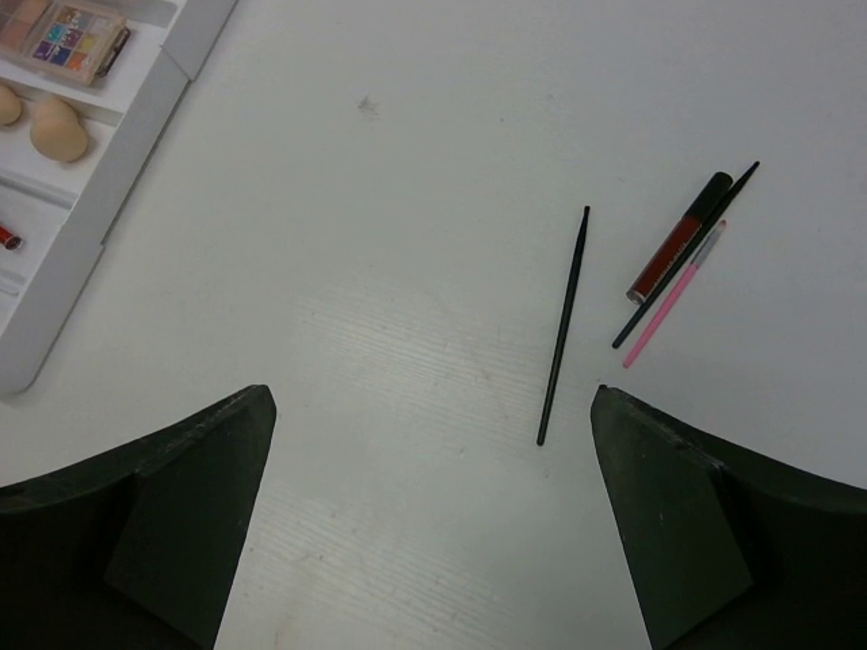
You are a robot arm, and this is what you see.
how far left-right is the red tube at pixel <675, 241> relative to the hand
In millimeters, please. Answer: right 157 millimeters
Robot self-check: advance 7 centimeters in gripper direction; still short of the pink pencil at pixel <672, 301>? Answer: yes
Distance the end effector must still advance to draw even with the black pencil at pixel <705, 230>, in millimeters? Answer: 191 millimeters
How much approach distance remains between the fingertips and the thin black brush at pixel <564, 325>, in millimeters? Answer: 144 millimeters
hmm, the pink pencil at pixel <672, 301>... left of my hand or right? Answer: right
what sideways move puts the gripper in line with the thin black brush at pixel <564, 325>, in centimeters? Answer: right 8.7 centimeters
